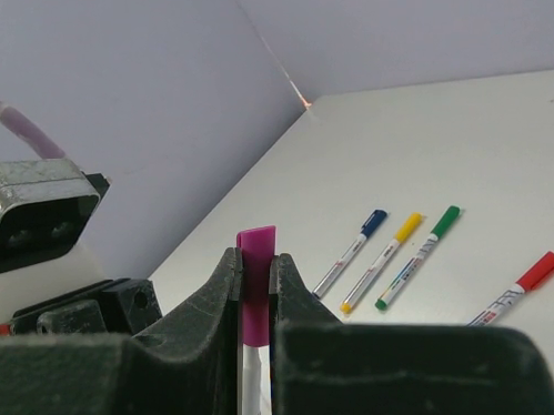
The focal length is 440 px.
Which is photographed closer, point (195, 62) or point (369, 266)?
point (369, 266)

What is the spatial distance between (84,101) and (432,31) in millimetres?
556

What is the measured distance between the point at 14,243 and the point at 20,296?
0.026 meters

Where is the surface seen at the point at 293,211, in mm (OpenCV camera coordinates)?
(25, 6, 656)

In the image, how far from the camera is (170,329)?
0.082 m

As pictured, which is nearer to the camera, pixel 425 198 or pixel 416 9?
pixel 425 198

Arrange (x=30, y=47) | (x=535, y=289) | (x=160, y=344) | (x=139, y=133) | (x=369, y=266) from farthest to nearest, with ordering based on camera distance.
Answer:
(x=139, y=133)
(x=30, y=47)
(x=369, y=266)
(x=535, y=289)
(x=160, y=344)

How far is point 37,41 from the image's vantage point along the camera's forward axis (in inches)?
26.31

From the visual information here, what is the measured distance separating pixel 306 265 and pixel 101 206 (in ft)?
1.325

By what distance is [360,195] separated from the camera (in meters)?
0.591

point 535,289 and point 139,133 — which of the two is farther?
point 139,133

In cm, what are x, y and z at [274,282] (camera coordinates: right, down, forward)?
(-0.1, 1.9, 11.2)

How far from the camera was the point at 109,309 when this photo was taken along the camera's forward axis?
7.59 inches

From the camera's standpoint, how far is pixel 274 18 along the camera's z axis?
829 millimetres

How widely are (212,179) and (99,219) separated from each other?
0.227m

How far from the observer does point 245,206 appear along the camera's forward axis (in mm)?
751

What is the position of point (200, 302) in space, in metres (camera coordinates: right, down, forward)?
(-0.017, 0.021, 0.097)

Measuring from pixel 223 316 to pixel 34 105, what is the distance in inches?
28.18

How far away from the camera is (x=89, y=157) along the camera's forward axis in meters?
0.731

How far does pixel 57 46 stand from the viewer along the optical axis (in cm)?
68.5

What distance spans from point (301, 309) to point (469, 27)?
24.32 inches

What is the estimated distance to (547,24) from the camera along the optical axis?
0.520 meters

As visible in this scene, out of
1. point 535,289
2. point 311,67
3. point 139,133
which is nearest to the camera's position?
point 535,289
